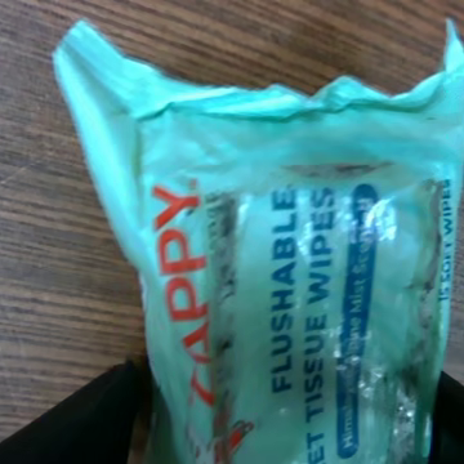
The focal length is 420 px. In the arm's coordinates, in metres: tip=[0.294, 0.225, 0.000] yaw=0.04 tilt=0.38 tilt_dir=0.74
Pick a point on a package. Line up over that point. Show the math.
Package: at (280, 192)
Spot straight below the gripper: (273, 383)
Offset right in the picture ≈ -0.004 m
Offset up in the picture ≈ 0.045 m
Picture right, in the arm's axes = (cos(yaw), sin(yaw)) = (cos(0.04), sin(0.04)) = (0.999, 0.040)
Picture up, in the arm's axes = (-sin(yaw), cos(yaw)) = (-0.040, 0.999)
Move = offset right × picture right + offset up × picture up = -0.004 × (0.999, 0.040) + 0.045 × (-0.040, 0.999) = (-0.006, 0.045) m
Goal = tip + move = (0.294, 0.225) + (-0.006, 0.045) = (0.288, 0.270) m
Distance to move = √((-0.006)² + 0.045²) = 0.045 m
Lined up before the move (within 0.02 m)? 0.045 ≥ 0.02, so no
